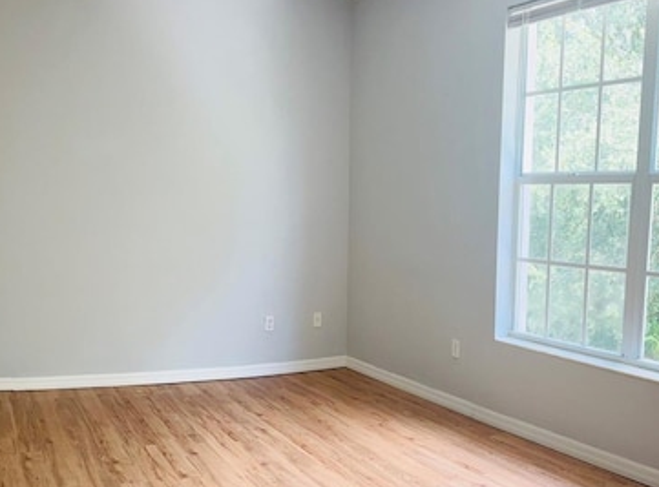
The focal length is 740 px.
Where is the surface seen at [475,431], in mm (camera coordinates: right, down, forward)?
(801, 1039, 4061)

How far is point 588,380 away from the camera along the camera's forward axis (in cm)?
363

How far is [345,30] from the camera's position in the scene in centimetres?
556

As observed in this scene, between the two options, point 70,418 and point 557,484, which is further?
point 70,418

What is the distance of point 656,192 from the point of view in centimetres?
346

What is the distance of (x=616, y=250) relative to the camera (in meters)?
3.64

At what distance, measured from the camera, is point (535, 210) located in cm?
412

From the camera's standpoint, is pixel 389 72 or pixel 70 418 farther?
pixel 389 72

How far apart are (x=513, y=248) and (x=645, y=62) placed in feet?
3.74

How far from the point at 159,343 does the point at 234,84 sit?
6.12 ft

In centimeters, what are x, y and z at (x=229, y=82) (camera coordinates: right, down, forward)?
(-70, -110, 515)

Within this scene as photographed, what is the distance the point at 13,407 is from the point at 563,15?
3.73m

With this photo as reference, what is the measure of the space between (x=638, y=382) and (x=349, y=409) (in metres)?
1.71

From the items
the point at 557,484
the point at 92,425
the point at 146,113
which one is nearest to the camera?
the point at 557,484

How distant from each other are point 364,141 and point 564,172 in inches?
71.4

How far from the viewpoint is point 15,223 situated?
4604mm

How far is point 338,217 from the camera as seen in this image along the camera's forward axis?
559 centimetres

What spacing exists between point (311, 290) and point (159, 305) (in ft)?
3.80

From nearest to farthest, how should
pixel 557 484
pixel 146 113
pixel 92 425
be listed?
1. pixel 557 484
2. pixel 92 425
3. pixel 146 113

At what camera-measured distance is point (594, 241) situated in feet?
12.3

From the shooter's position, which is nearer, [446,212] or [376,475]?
[376,475]

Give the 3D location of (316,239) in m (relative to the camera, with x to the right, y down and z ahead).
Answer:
(-0.10, -0.02, 5.51)

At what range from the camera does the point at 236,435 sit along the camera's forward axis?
12.9 feet
